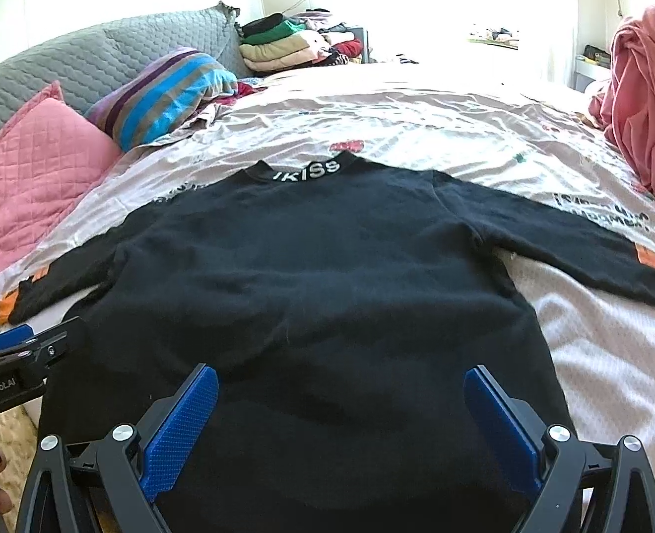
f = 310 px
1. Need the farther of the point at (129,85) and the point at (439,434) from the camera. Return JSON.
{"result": "point at (129,85)"}
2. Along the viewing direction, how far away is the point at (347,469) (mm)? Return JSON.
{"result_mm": 130}
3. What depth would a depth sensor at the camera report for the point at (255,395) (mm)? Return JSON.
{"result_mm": 170}
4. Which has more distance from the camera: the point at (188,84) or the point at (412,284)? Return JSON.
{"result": "point at (188,84)"}
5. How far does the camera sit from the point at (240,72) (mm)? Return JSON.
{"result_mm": 1568}
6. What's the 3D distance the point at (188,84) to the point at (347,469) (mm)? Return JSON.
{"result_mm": 1078}
